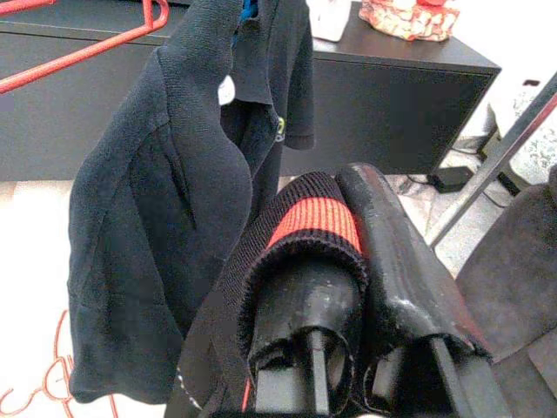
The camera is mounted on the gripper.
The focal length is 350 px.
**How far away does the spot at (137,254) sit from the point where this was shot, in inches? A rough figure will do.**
About 9 inches from the camera.

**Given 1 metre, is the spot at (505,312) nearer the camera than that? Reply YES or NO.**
YES

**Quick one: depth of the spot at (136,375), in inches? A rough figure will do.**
Roughly 12 inches from the viewpoint.

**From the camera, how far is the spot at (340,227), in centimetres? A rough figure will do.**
Looks like 6 centimetres.

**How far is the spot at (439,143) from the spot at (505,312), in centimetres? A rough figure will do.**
That's roughly 43 centimetres.

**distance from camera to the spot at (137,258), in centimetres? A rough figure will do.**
Depth: 23 centimetres.

